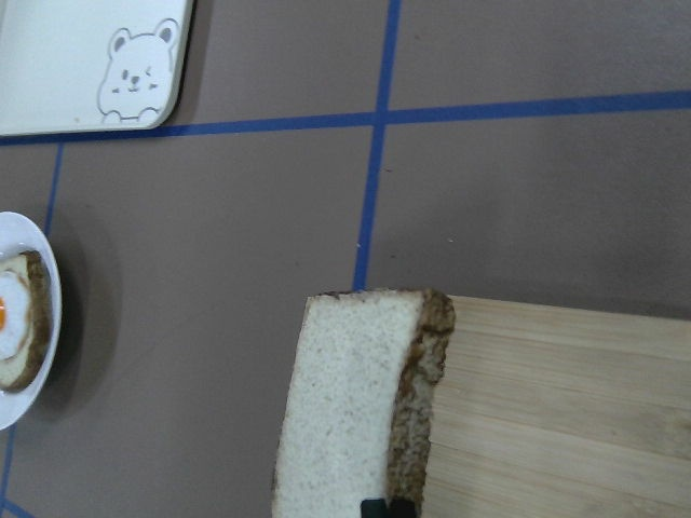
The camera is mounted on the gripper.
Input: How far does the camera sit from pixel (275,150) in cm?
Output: 41.0cm
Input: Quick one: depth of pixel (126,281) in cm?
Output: 47.8cm
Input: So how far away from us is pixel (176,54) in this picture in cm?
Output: 47.7cm
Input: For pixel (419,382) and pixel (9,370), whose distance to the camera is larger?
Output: pixel (9,370)
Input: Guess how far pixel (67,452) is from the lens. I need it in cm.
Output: 48.8cm
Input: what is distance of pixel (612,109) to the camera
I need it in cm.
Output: 28.9cm
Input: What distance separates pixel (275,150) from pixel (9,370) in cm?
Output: 33.2cm
